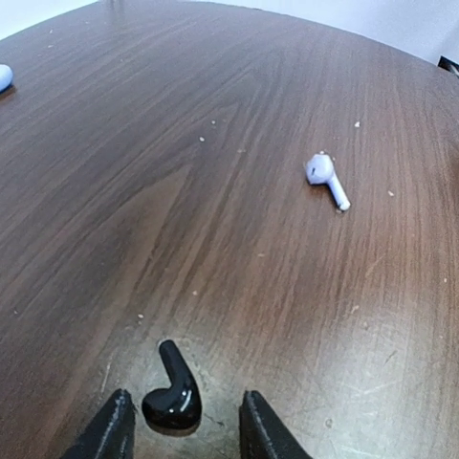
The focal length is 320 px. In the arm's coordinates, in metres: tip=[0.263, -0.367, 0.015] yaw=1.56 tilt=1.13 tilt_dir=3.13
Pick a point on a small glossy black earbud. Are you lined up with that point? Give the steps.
Small glossy black earbud: pixel (172, 408)
Where the gripper would land if lowered vertically: (188, 405)
Offset right in the picture ~ -0.005 m
Offset up in the picture ~ -0.002 m
Picture right, in the arm's axes = (cos(yaw), sin(yaw)) = (cos(1.56), sin(1.56)) = (0.011, 1.000)
Picture up, in the arm's axes = (-sin(yaw), cos(yaw)) = (-1.000, 0.011)
Move = offset right * picture right + offset up * picture up = -0.005 * (0.011, 1.000) + (-0.002) * (-1.000, 0.011) = (0.002, -0.005) m
Target = tip + move = (0.263, -0.367) + (0.002, -0.005) = (0.265, -0.372) m
Distance to move = sqrt(0.002**2 + (-0.005)**2) = 0.005 m
Lined up (within 0.02 m)? 0.005 < 0.02, so yes
